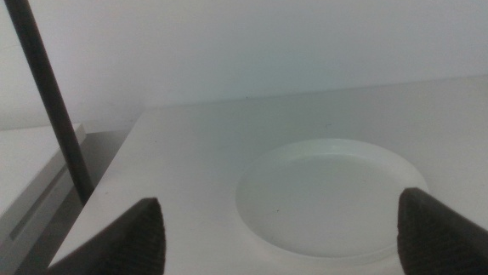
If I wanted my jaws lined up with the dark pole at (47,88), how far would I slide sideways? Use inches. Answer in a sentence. The left/right displacement of the dark pole at (47,88) relative to the tool tip is 9.4 inches left.
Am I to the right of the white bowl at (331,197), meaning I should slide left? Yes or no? no
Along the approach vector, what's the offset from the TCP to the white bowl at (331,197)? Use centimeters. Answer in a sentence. Projected onto the approach axis, the distance from the fingertips to the white bowl at (331,197) comes to 23.3 centimeters.
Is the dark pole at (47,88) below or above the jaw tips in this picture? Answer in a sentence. The dark pole at (47,88) appears above the jaw tips in the picture.
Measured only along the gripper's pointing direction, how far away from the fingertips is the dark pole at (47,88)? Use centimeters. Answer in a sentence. In the pointing direction, the distance still to close between the jaws and the dark pole at (47,88) is 29.4 centimeters.
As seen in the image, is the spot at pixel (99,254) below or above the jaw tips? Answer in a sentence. In the image, the spot at pixel (99,254) is below the jaw tips.
